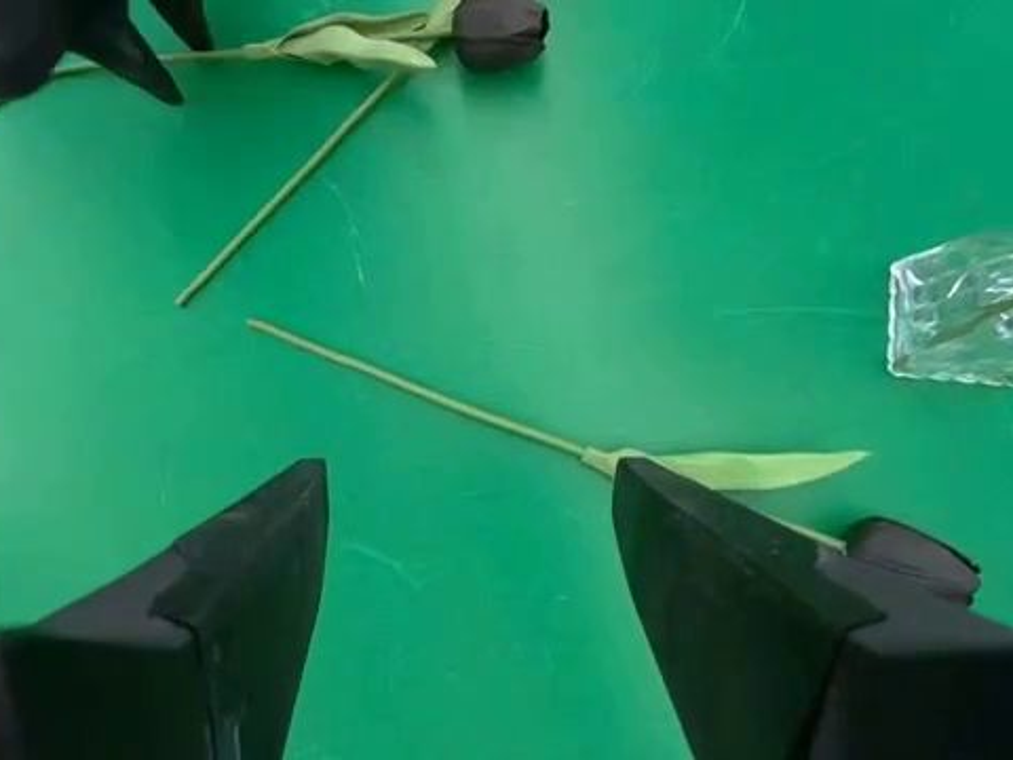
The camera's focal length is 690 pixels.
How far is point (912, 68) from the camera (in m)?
0.328
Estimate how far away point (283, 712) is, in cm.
8.8
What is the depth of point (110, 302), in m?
0.390
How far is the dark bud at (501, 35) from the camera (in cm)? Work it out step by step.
Real size ~ 4.5 cm
Endpoints: (454, 35), (545, 35)
Apparent size = 545 - 454 = 91 px
Distance from the camera = focal length * real size / apparent size = 690 * 4.5 / 91 = 34.1 cm
